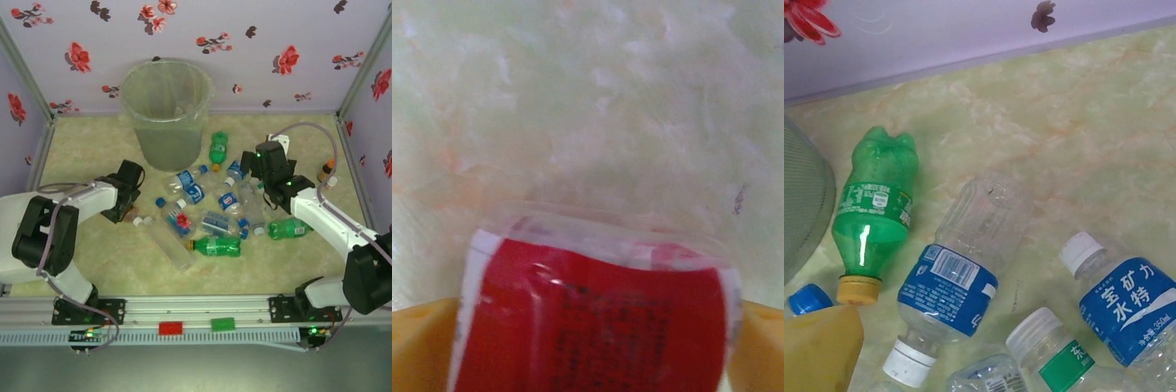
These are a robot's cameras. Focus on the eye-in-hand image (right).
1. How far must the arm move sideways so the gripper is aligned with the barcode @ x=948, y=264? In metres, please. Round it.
left 0.05
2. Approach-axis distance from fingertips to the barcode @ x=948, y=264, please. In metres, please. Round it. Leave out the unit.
0.11
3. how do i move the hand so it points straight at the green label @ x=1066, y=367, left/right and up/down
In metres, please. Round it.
right 0.03, down 0.11
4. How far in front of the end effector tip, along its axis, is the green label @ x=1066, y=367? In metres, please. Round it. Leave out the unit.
0.07
